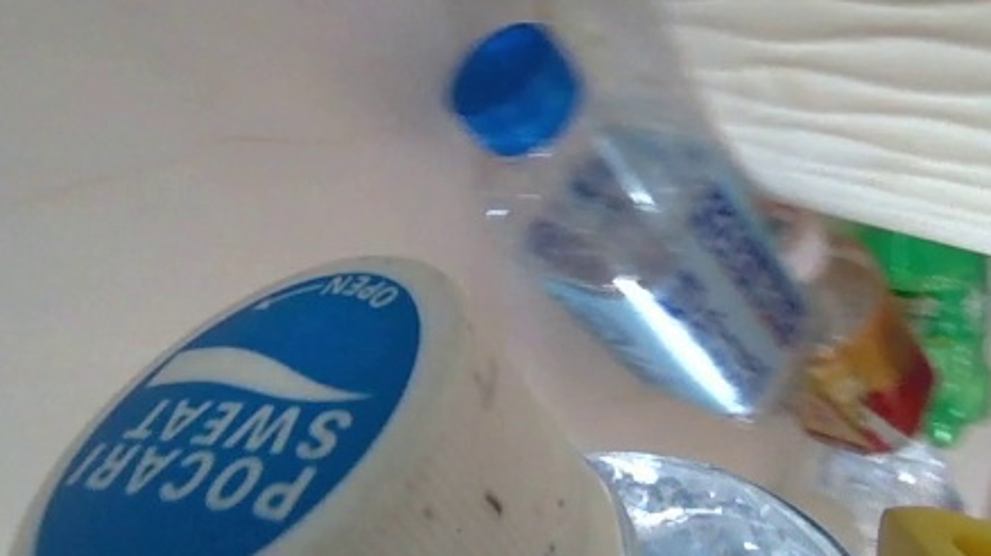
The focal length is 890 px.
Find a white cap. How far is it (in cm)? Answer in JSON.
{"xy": [324, 543], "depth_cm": 5.5}
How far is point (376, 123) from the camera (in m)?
0.232
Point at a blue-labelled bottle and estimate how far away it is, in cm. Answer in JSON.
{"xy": [616, 193], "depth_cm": 24.2}
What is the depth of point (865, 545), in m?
0.411
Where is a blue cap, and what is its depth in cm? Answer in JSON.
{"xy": [516, 91], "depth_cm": 21.5}
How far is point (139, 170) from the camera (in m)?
0.191
